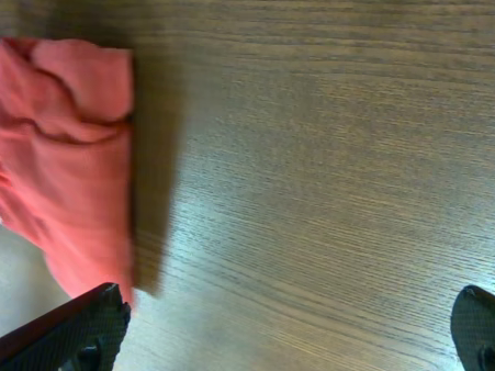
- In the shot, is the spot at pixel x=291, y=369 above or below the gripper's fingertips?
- Below
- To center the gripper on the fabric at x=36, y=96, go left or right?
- Left
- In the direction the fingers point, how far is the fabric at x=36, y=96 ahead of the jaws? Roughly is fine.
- Approximately 16 cm
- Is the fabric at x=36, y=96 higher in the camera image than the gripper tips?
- Yes
